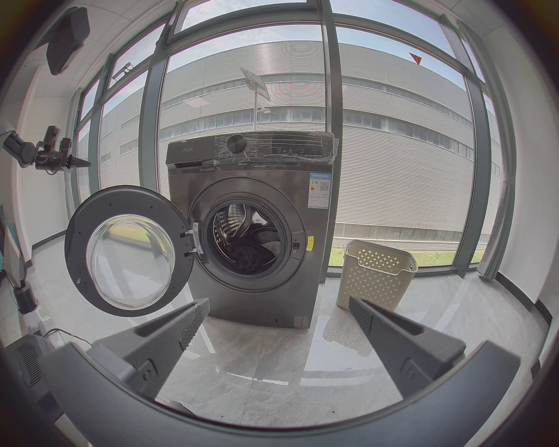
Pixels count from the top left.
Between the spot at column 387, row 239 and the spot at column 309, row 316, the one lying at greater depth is the spot at column 387, row 239.
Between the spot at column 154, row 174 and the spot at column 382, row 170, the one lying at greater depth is the spot at column 154, row 174.
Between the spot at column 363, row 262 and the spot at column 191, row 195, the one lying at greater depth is the spot at column 363, row 262.
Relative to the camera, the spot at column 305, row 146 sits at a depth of 420mm.
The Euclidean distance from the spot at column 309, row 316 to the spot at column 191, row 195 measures 711mm.
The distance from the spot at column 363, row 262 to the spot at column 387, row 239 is 343mm.
